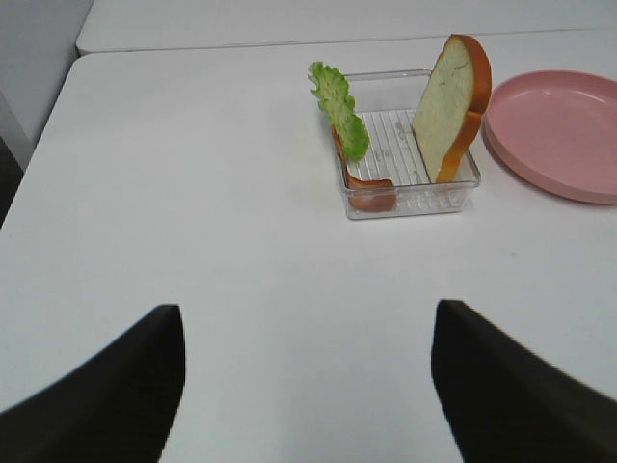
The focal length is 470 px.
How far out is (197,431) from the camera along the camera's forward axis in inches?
14.05

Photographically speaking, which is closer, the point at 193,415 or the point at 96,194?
the point at 193,415

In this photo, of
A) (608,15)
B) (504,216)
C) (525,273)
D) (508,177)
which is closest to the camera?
(525,273)

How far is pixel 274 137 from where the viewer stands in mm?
570

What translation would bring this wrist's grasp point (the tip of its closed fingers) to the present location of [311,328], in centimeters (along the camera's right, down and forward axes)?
(0.4, 7.0, 29.0)

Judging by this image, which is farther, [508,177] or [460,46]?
[508,177]

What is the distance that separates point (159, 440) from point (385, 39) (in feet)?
2.289

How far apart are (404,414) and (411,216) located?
19.8 centimetres

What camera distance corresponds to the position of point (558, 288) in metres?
0.436

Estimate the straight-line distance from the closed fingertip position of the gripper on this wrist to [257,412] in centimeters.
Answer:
27.6

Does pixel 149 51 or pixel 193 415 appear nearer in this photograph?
pixel 193 415

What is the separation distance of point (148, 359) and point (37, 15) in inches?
25.66

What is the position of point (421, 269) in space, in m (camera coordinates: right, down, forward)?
(0.108, 0.056, 0.449)

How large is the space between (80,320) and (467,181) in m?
0.372

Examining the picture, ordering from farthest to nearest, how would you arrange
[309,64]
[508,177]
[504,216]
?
1. [309,64]
2. [508,177]
3. [504,216]

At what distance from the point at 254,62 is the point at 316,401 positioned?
0.475 m

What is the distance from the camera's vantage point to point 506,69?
0.660m

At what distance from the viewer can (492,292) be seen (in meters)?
0.434

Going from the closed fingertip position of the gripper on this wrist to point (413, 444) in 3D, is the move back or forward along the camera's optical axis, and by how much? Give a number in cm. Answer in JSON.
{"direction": "forward", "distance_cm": 23.1}

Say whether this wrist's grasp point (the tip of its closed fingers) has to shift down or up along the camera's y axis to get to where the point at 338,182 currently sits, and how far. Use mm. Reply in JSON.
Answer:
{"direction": "up", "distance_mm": 62}

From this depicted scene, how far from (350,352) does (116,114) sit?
0.416m

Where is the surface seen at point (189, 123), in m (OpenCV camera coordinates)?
(-0.144, -0.106, 0.586)

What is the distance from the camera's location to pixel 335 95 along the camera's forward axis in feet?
1.752

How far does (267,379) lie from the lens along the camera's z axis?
382mm

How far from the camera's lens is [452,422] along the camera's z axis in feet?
0.358

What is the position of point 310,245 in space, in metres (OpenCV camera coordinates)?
(0.004, 0.035, 0.467)

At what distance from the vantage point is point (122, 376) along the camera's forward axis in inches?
3.32
